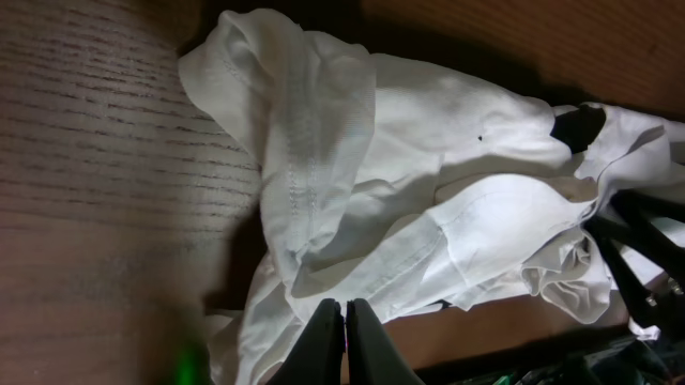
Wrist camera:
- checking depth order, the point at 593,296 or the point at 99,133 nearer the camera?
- the point at 99,133
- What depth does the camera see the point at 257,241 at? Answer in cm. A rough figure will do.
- approx. 18 centimeters
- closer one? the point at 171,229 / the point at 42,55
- the point at 42,55
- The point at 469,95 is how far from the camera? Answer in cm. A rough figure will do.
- approx. 14 centimeters
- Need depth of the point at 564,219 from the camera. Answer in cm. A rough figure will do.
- approx. 21 centimeters
